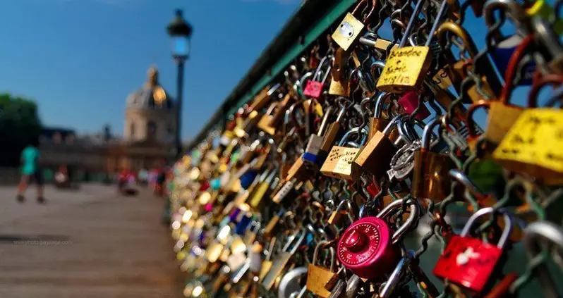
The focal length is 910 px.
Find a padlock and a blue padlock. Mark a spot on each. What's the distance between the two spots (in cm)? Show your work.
Padlock: at (472, 256), depth: about 63.2 cm
Blue padlock: at (506, 56), depth: about 65.4 cm
Gap across the image: about 14.3 cm
Depth gap = 65.4 - 63.2 = 2.2 cm
Distance = sqrt(gap across the image^2 + depth gap^2) = sqrt(14.3^2 + 2.2^2) = 14.5 cm
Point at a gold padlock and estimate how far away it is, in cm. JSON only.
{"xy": [431, 170], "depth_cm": 69.6}
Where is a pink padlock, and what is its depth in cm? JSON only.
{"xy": [374, 242], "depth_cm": 78.1}
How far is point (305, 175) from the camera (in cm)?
104.8
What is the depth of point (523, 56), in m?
0.613
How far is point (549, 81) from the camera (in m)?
0.578
